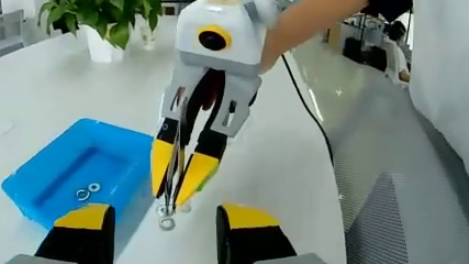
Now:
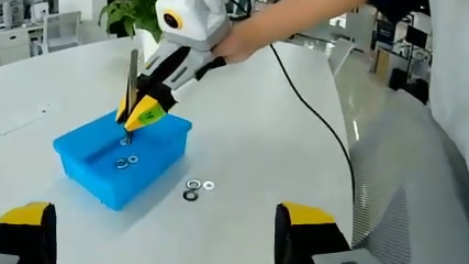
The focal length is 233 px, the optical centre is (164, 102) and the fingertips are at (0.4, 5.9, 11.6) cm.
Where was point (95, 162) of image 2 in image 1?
[48, 199]
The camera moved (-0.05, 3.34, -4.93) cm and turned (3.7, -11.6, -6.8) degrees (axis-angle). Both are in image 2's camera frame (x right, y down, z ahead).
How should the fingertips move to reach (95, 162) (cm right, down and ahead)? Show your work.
Match in image 1: (48, 199)
Lens distortion: too large to triangulate
Estimated depth ≈ 32.2 cm
Right of the camera ≈ -10.1 cm
Down from the camera ≈ 8.8 cm
From the fingertips = (right, down, depth) − fingertips = (-10.1, 8.8, 32.2) − (0.4, 5.9, 11.6) = (-10.5, 2.9, 20.6) cm
If I closed now, would that point be between the fingertips? no
